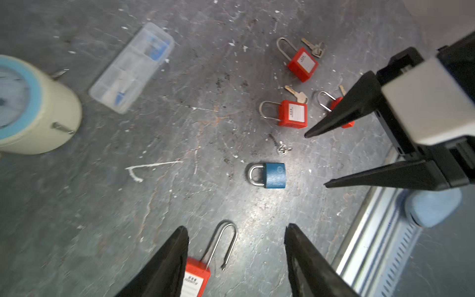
### Which side of the small silver key near <281, 149> is the midpoint between the small silver key near <281, 149> and the red padlock near <197, 275>, right or left?
left

### If the red padlock near <197, 275> were pushed farther away from the gripper in the camera view, which side of the gripper would it end up on, left or right?
left

